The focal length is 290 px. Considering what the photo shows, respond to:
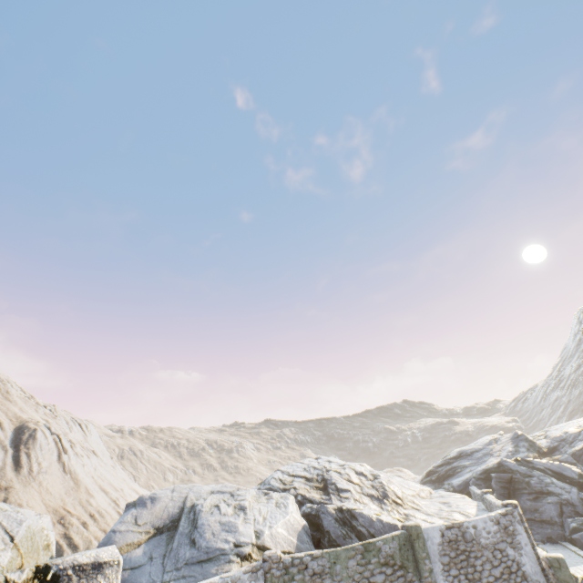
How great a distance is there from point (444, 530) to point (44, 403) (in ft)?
249

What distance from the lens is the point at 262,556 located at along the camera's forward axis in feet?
37.0

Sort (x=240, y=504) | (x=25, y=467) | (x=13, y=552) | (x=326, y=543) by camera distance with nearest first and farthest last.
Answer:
1. (x=13, y=552)
2. (x=326, y=543)
3. (x=240, y=504)
4. (x=25, y=467)

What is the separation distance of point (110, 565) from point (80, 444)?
39254 mm

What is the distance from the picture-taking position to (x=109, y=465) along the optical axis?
4375cm

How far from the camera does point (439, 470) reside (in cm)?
3212

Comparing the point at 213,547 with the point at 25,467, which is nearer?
the point at 213,547

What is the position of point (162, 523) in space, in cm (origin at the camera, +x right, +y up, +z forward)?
(-638, -1148, 1444)

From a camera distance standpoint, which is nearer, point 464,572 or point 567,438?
point 464,572

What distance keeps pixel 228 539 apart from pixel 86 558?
5168 mm

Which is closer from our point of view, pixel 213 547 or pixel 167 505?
pixel 213 547

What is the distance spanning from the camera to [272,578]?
10.8 m

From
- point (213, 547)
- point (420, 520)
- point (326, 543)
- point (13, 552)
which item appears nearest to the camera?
point (13, 552)

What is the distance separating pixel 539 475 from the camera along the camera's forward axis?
21438mm

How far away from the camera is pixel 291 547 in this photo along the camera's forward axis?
1347 centimetres

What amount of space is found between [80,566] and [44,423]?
35147 mm

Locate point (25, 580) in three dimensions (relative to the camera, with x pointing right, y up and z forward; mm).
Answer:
(-7841, -8511, 8578)

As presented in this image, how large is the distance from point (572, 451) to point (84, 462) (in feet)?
169

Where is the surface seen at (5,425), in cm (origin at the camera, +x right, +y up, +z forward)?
(-2998, -1406, 3050)

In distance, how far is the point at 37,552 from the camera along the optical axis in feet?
35.7

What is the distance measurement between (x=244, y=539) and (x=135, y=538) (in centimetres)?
528

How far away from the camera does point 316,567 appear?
444 inches

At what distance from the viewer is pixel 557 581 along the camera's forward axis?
12805 mm
